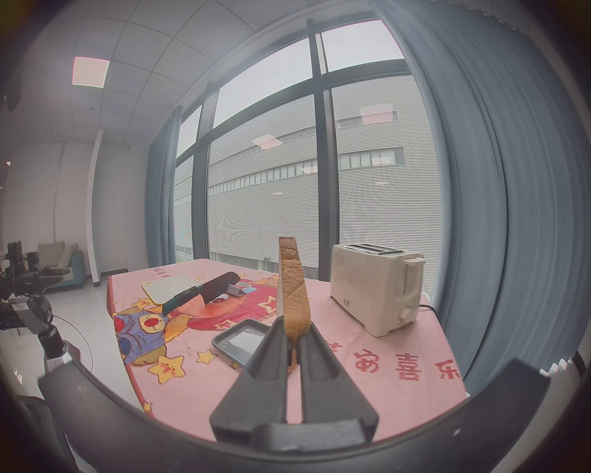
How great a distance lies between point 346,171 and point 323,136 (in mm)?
240

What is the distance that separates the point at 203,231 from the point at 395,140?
187.0cm

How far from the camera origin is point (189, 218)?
70.21 inches

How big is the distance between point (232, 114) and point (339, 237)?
1.653 m

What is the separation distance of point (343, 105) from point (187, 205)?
2004 mm

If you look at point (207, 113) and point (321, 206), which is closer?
point (321, 206)

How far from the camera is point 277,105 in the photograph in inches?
42.63

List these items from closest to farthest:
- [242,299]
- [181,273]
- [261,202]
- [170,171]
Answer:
[242,299]
[181,273]
[261,202]
[170,171]

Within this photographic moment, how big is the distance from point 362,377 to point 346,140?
103.0 centimetres

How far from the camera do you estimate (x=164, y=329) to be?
0.847ft

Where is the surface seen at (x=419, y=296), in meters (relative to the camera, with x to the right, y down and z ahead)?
(0.265, 0.129, 0.274)

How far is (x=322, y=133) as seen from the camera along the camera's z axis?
80.8 centimetres

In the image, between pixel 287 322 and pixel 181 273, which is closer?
pixel 287 322

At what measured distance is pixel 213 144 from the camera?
1.556 meters

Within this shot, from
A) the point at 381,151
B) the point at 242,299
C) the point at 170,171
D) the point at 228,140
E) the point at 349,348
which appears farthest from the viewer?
the point at 170,171

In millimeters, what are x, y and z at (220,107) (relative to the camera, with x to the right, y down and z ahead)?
(-903, -1560, 1512)

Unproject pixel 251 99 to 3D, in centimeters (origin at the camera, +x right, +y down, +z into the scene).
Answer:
(-41.7, -130.7, 122.6)

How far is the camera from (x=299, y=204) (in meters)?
1.050

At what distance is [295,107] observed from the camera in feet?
3.285

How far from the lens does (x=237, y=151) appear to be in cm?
134.2

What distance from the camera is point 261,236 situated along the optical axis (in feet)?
4.076

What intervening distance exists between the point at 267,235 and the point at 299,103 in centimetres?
104.0

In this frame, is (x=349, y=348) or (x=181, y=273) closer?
(x=349, y=348)
